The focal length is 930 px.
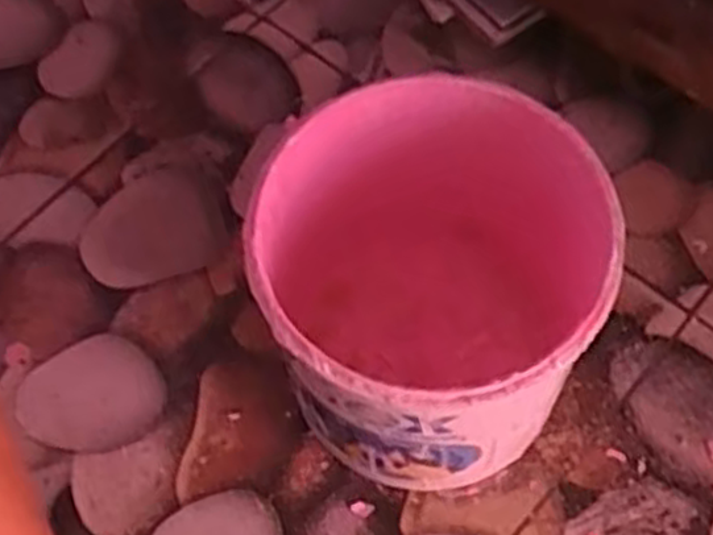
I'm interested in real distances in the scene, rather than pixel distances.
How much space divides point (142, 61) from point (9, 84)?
0.362 ft

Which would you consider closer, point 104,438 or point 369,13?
point 104,438

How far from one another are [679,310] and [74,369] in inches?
16.11

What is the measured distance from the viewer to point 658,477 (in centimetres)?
57.5

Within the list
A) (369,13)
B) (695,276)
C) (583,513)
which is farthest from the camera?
(369,13)

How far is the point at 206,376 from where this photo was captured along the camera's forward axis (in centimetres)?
62.0

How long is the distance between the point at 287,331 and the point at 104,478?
0.233 m

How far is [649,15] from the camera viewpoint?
0.549 m

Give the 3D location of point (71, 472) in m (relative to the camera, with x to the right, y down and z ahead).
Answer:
(-0.183, 0.132, 0.598)

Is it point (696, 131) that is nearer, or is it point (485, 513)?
point (485, 513)

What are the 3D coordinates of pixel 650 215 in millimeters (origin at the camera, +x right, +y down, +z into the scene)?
(204, -36, 650)

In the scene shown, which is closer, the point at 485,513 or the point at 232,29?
the point at 485,513

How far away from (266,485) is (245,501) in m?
0.016

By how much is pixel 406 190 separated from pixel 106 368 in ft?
0.786

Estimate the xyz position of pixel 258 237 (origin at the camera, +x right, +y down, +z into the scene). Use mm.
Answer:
(-47, -14, 451)

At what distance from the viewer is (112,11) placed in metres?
0.784

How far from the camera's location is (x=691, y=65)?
1.818ft

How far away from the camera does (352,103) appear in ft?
1.611

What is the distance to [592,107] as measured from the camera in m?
0.688

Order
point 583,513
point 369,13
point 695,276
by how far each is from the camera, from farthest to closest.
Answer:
point 369,13, point 695,276, point 583,513

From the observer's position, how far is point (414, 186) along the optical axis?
1.879ft

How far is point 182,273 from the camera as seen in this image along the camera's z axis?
65.6cm

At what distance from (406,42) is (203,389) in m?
0.310
